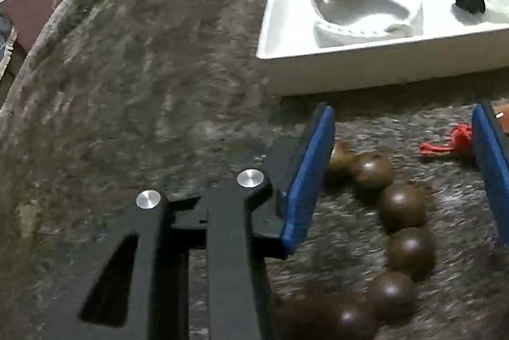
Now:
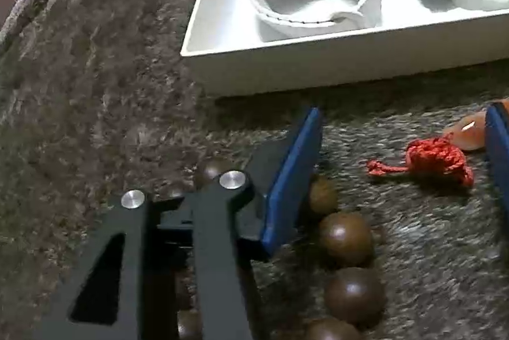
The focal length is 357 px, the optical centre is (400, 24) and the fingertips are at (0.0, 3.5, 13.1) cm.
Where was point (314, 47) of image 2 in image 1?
[368, 53]
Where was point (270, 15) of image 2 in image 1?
[331, 27]
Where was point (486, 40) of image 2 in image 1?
out of view
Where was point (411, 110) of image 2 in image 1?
[451, 104]
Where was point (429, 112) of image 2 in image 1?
[466, 106]
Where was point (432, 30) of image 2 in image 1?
[465, 40]
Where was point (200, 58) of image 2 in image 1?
[275, 61]
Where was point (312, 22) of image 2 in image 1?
[370, 32]
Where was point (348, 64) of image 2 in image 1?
[397, 67]
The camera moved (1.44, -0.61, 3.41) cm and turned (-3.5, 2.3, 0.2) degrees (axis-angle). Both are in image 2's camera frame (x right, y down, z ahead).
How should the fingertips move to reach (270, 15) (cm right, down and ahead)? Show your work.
Same point in image 1: (331, 27)
Lens distortion: too large to triangulate
Depth ~ 15.8 cm
Right of the camera ~ -6.0 cm
Down from the camera ~ -0.4 cm
From the fingertips = (right, down, depth) - fingertips = (-6.0, -0.4, 15.8) - (0.0, 3.5, 13.1) = (-6.0, -3.9, 2.7) cm
Between the fingers? no
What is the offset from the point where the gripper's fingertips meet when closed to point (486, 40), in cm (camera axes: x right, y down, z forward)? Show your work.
Same point in image 1: out of view, so can't triangulate
Depth ~ 14.1 cm
Right of the camera = (x - centre x) * depth / focal length = (486 - 400) * 14.1 / 357 = 3.4 cm
Down from the camera = (y - centre y) * depth / focal length = (40 - 24) * 14.1 / 357 = 0.6 cm
From the fingertips = (right, down, depth) - fingertips = (3.4, 0.6, 14.1) - (0.0, 3.5, 13.1) = (3.4, -2.9, 1.0) cm
Between the fingers? no
